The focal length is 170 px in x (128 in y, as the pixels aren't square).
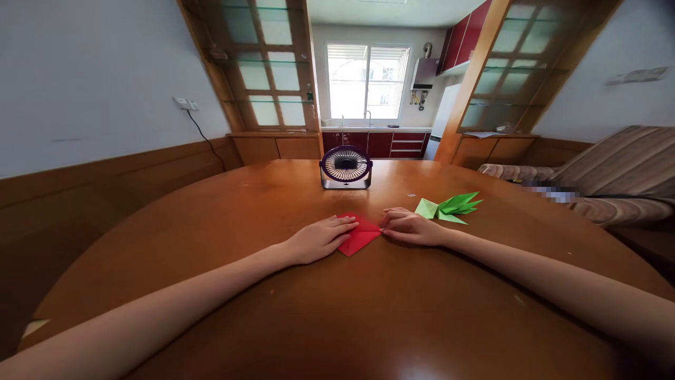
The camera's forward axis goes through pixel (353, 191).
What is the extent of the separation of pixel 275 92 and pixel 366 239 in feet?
6.857

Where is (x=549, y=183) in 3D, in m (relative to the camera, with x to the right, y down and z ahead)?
(1.891, -0.102, 1.621)

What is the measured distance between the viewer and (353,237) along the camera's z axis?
0.325m

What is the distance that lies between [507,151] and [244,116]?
9.481 ft

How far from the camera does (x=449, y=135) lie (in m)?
1.865

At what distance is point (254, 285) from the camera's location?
0.230m

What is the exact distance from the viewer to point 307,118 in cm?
177.4

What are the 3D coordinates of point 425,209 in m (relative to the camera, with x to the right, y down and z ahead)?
(0.187, 0.064, 0.433)

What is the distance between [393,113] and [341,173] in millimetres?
3391

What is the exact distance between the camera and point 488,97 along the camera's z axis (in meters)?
1.710

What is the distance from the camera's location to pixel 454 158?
1.879 m

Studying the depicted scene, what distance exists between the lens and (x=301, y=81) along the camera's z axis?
60.78 inches

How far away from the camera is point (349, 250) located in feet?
0.981

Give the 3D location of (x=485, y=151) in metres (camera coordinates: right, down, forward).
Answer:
(1.443, -0.579, 1.830)

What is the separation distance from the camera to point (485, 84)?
1.595 metres

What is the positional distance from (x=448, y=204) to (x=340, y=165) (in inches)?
13.14

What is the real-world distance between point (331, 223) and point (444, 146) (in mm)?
2073
